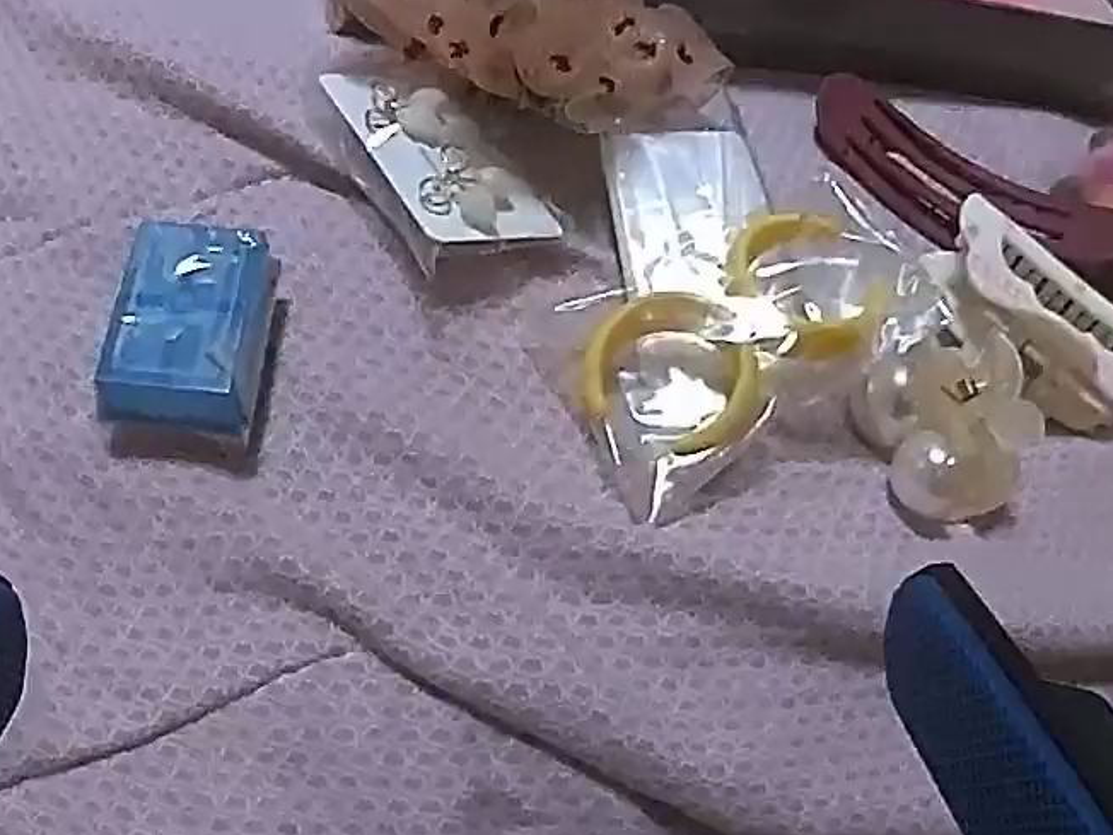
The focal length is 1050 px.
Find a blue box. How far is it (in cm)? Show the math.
Position in the image: (185, 325)
Edges: (111, 314), (268, 338)
Size in the image = √((268 - 111)² + (338 - 314)²) = 159 px
Real size ≈ 3.3 cm
Depth = focal length × real size / size in the image = 1050 × 3.3 / 159 = 21.8 cm
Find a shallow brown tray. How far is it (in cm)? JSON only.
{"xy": [961, 43], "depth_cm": 31.0}
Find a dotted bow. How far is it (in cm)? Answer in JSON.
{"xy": [536, 24], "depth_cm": 23.3}
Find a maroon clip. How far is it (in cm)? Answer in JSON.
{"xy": [943, 178], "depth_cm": 28.6}
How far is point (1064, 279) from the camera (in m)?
0.249
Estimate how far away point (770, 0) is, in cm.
29.4
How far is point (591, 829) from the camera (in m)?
0.184
